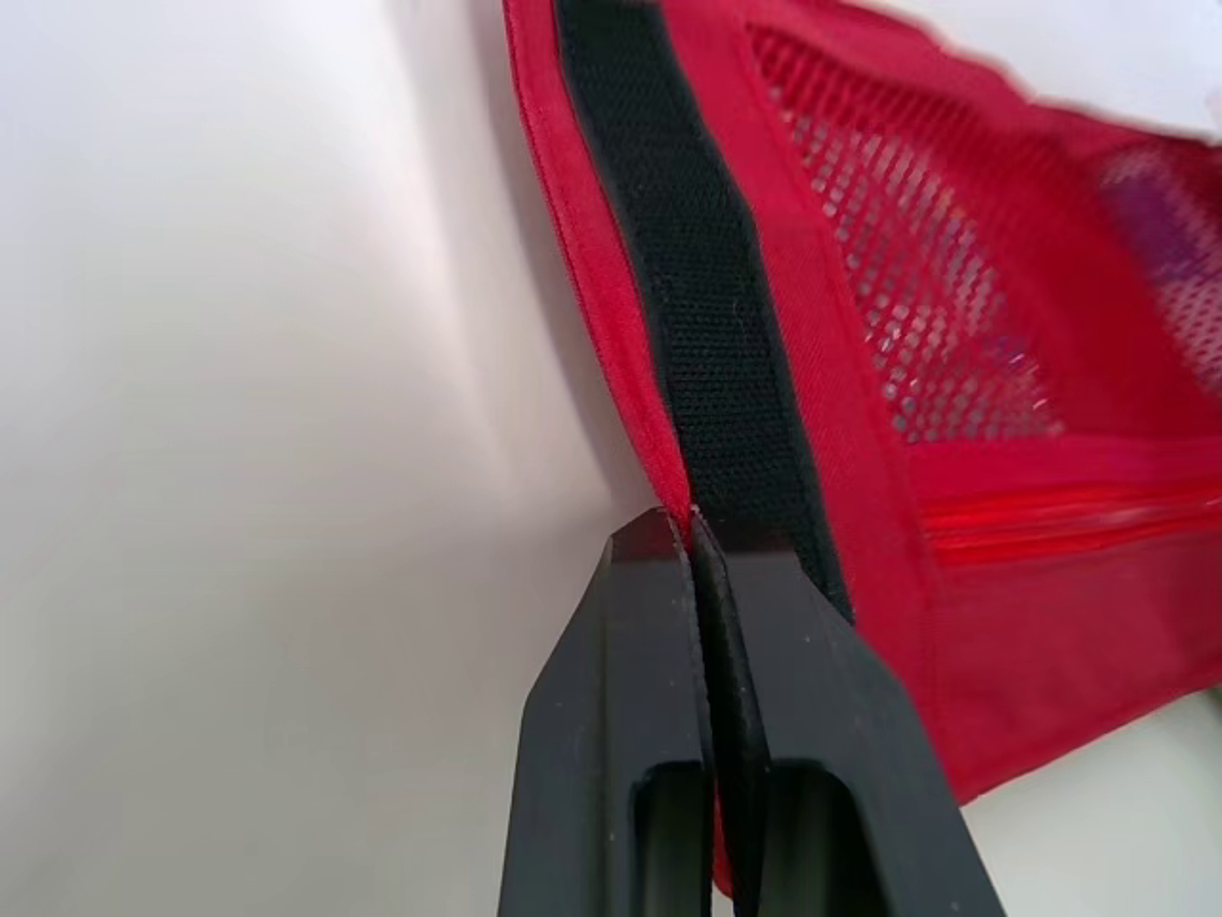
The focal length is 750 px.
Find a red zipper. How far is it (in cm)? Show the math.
Pixel: (1062, 520)
Endpoints: (1071, 488), (1078, 551)
Span in the image = sqrt((1078 - 1071)**2 + (551 - 488)**2) = 63 px
Physical span ~ 1.2 cm
Distance = focal length * physical span / span in the image = 750 * 1.2 / 63 = 14.3 cm
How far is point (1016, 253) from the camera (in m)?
0.168
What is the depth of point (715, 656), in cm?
7.2
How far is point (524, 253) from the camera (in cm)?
11.6
